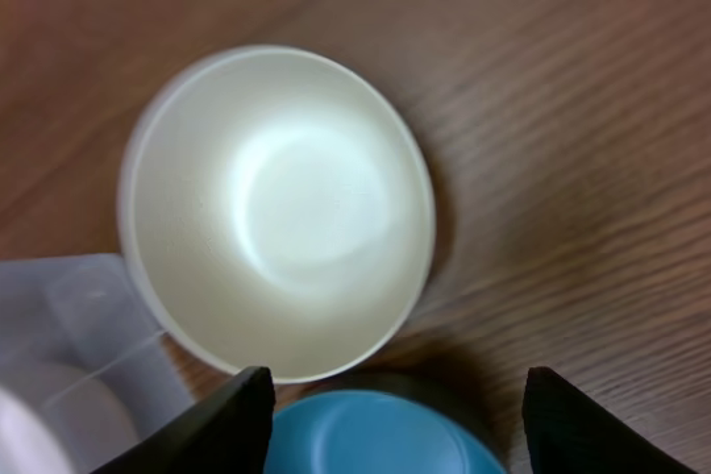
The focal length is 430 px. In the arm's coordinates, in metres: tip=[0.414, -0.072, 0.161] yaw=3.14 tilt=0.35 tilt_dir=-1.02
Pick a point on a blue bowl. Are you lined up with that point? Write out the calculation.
Blue bowl: at (349, 432)
Spot straight below the gripper: (445, 256)
Gap right in the picture ≈ -0.061 m
Gap up in the picture ≈ -0.122 m
Picture right, in the arm's axes = (cos(yaw), sin(yaw)) = (cos(3.14), sin(3.14)) = (-1.000, 0.002)
Picture up, in the arm's axes = (-sin(yaw), cos(yaw)) = (-0.002, -1.000)
Move = gap right × picture right + gap up × picture up = -0.061 × (-1.000, 0.002) + (-0.122) × (-0.002, -1.000) = (0.061, 0.122) m
Target = tip + move = (0.414, -0.072) + (0.061, 0.122) = (0.475, 0.050) m
Distance to move = √(0.061² + 0.122²) = 0.136 m
Lined up (within 0.02 m)? 0.136 ≥ 0.02, so no
